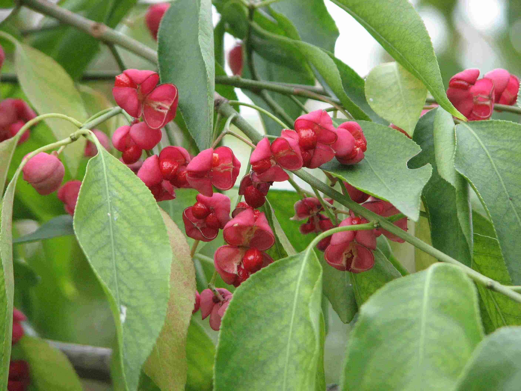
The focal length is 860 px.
Q1. Of the spot at (x=33, y=209) and the green leaf at pixel (x=443, y=191), which has the smaller depth?
A1. green leaf at pixel (x=443, y=191)

Q2. What's the distance to the spot at (x=143, y=97) from the camera position (m)? No need to be exact.
A2. 0.24

Q3. Please tell me the depth of the pink seed capsule at pixel (x=44, y=173) as seen from the camera. (Unit: m) No need to be exact.
A3. 0.25

Q4. the camera and the spot at (x=156, y=123) less than 0.1 meters apart?
A4. No

Q5. What's the camera depth reading for the spot at (x=406, y=29) (m)? No need to be exact.
A5. 0.25

